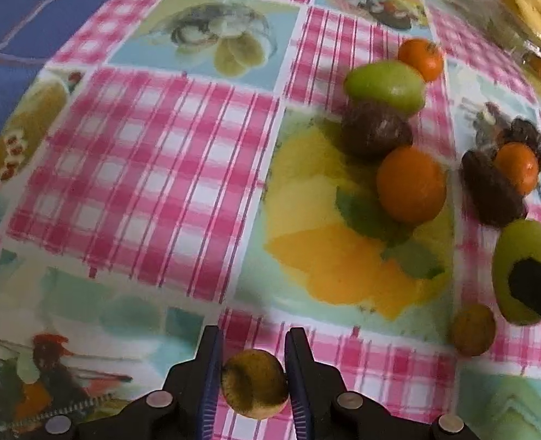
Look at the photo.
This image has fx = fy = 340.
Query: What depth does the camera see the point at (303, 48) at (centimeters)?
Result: 21.5
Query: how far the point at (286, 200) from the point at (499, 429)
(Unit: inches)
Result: 7.0
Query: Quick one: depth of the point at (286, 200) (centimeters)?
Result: 16.3
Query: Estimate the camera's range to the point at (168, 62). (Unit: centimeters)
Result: 19.3
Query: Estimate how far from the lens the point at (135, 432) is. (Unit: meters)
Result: 0.060
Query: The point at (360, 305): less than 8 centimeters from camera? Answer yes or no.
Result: No.
